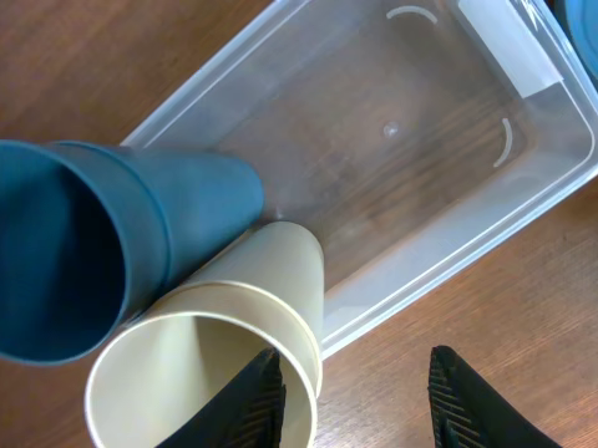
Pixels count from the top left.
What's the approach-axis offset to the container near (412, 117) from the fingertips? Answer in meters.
0.259 m.

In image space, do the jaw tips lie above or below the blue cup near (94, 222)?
Below.

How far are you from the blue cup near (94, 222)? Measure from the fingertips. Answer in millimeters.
203 mm.

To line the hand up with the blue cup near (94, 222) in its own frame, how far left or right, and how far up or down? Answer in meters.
0.150 m left; 0.027 m down.

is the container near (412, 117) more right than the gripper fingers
Yes.

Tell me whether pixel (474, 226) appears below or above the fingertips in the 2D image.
Above.

